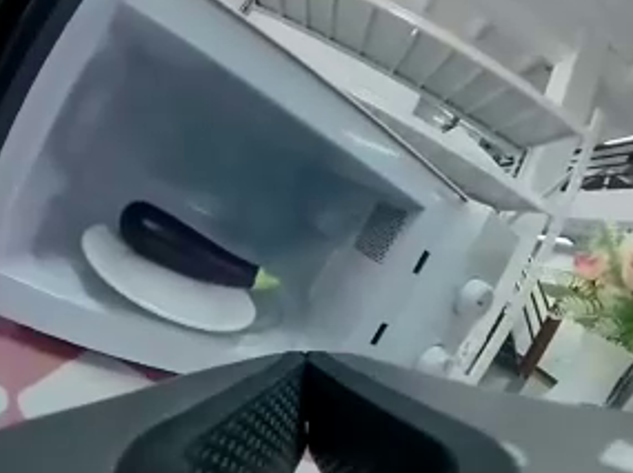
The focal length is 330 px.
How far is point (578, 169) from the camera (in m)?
1.314
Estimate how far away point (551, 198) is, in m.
1.438
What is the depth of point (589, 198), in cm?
370.8
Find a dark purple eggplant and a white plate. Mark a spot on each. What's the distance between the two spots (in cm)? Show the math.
Dark purple eggplant: pixel (189, 245), depth ≈ 27.8 cm
White plate: pixel (147, 289), depth ≈ 21.2 cm
Gap across the image ≈ 2.2 cm
Depth gap = 27.8 − 21.2 = 6.6 cm
Straight-line distance = √(gap across the image² + depth gap²) = √(2.2² + 6.6²) = 7.0 cm
